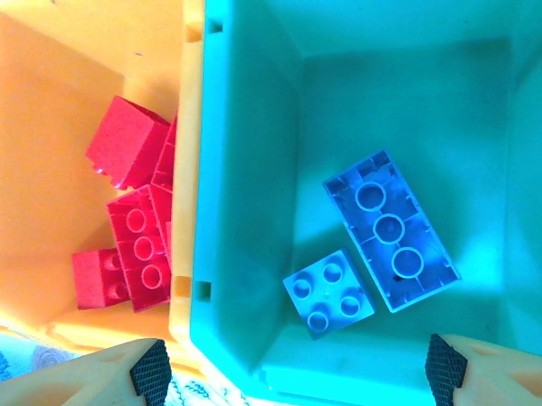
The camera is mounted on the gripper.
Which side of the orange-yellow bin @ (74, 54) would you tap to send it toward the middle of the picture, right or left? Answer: Left.
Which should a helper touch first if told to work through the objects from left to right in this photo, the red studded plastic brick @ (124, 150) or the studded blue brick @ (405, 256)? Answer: The red studded plastic brick.
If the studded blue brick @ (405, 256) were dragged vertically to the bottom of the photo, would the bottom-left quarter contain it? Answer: No.
